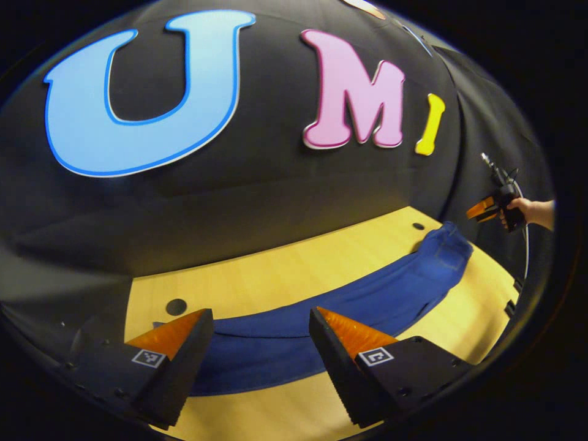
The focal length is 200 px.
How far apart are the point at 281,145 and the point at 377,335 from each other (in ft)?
1.244

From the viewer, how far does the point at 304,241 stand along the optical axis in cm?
58.7

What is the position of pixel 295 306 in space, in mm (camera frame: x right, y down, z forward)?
(8, 199, 372)

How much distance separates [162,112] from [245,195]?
26.6cm

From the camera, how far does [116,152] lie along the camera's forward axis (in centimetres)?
21.3

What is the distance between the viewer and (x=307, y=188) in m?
0.488

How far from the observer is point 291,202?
49.5cm

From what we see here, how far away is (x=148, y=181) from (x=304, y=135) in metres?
0.324

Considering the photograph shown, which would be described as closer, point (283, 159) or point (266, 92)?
point (266, 92)

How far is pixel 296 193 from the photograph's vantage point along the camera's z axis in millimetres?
484

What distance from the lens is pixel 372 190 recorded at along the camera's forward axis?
1.960 ft

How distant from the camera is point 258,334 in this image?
0.307 m

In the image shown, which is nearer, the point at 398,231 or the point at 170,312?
the point at 170,312

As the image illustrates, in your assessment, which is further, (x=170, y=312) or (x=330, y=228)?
(x=330, y=228)

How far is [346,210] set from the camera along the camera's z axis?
60.2 cm

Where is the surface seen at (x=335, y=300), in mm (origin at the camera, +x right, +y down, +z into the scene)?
(95, 193, 390)

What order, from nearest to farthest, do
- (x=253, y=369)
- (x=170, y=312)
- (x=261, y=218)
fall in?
(x=253, y=369), (x=170, y=312), (x=261, y=218)

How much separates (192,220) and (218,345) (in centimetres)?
30.8

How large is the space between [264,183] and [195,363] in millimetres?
396

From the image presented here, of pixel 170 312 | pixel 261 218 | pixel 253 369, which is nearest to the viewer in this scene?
pixel 253 369

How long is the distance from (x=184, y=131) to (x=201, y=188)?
0.141 metres

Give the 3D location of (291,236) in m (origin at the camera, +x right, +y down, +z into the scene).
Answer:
(-0.007, 0.052, 0.564)

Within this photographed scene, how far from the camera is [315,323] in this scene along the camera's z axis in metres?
0.129
